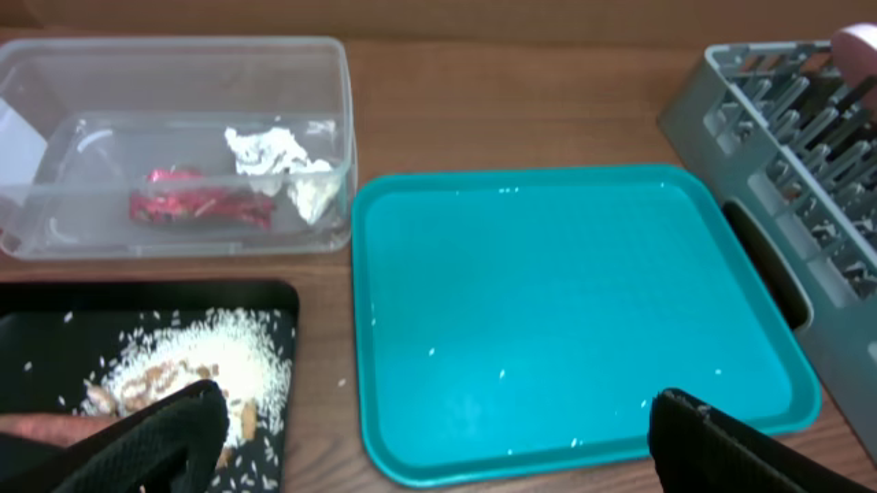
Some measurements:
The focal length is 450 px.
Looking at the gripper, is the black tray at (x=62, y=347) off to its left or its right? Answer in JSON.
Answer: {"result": "left"}
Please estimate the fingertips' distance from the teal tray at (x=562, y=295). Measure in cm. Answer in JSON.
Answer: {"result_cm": 36.5}
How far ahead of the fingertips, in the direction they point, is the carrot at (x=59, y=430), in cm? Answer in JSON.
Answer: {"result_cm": 15.3}
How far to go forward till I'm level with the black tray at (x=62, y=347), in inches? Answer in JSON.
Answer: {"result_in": 8.6}
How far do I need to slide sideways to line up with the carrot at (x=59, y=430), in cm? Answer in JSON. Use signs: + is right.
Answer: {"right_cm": -27.0}
